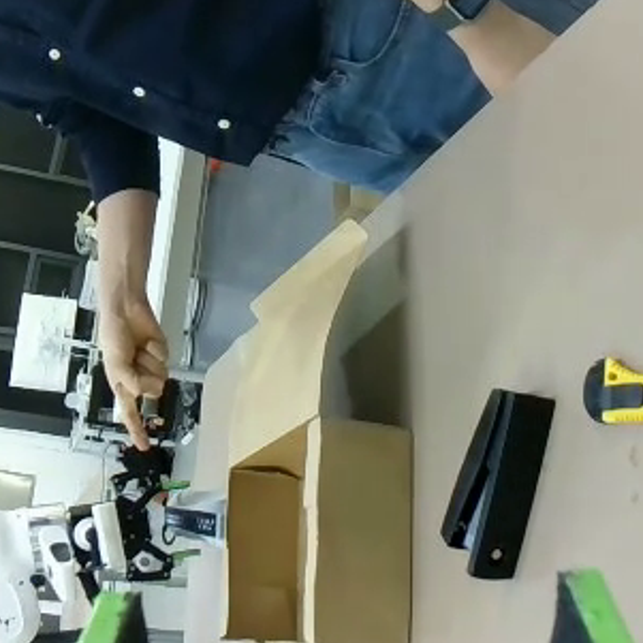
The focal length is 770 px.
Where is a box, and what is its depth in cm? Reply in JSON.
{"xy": [321, 543], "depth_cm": 57.6}
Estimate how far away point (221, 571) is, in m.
1.09
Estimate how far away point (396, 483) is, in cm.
61.6
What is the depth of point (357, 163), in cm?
87.2
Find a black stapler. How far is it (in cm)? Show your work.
Position in the image: (500, 468)
Endpoints: (472, 574), (519, 394)
Size in pixels = sqrt((519 - 472)**2 + (574 - 394)**2) = 186 px
Real size ~ 11.8 cm
Distance from the camera = focal length * real size / size in pixels = 770 * 11.8 / 186 = 48.8 cm
